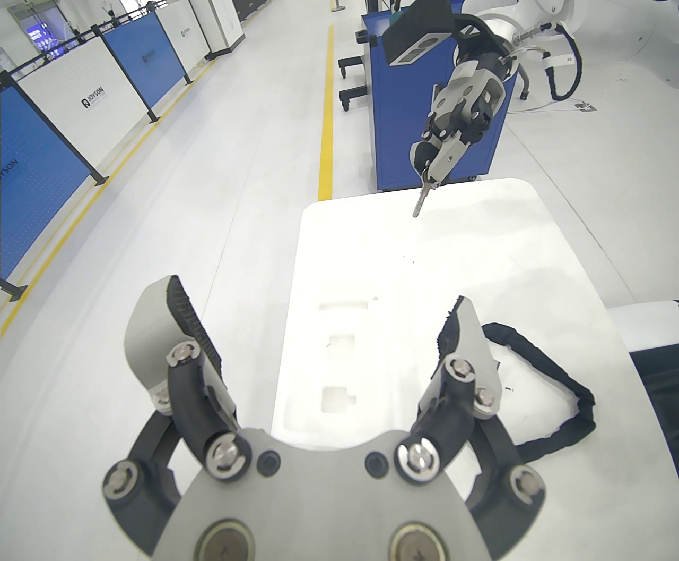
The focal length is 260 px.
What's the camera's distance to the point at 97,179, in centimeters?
257.1 centimeters
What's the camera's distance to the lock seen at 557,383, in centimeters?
37.1 centimeters
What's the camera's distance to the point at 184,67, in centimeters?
390.0 centimeters
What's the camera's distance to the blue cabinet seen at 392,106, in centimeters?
112.9 centimeters
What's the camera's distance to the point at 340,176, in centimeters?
175.6 centimeters
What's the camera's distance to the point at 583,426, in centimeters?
31.7 centimeters
